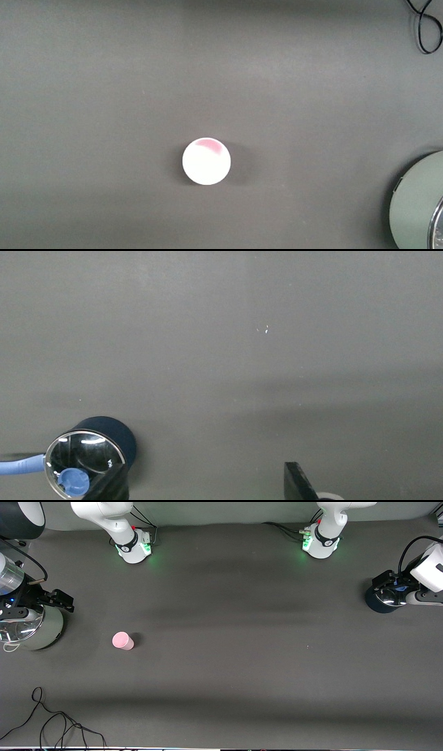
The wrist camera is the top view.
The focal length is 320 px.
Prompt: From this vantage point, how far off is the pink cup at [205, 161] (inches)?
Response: 20.2

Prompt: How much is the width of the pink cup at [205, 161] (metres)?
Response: 0.079

